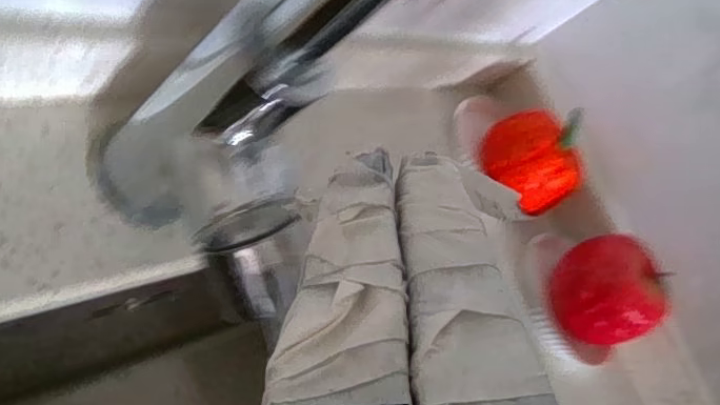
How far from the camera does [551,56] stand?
23.49 inches

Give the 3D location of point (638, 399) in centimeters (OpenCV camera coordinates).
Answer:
(22.4, 15.9, 56.1)

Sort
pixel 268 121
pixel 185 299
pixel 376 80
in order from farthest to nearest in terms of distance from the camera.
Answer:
pixel 376 80
pixel 185 299
pixel 268 121

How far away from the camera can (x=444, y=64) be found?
1.700ft

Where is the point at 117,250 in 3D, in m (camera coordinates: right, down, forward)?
(-0.107, 0.021, 0.295)

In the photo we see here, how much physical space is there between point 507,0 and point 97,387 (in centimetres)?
39.5

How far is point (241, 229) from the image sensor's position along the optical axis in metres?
0.29

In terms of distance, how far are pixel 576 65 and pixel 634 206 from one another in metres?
0.13

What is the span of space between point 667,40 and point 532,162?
0.14 meters

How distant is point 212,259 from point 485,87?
369 mm

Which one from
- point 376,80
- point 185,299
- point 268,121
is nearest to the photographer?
point 268,121

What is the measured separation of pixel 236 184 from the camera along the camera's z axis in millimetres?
286

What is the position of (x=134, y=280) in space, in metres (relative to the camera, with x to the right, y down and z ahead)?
(-0.099, 0.034, 0.295)

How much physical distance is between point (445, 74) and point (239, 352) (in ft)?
0.92

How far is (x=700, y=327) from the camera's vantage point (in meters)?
0.55

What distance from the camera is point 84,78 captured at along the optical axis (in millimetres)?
300

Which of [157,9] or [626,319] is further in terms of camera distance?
[626,319]

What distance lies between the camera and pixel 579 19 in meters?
0.58

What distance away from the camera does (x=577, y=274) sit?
50.9 cm

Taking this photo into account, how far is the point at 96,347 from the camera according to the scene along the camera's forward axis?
40.1 centimetres

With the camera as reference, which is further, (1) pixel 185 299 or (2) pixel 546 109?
(2) pixel 546 109

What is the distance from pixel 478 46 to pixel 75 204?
350 mm

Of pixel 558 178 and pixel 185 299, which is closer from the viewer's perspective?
pixel 185 299
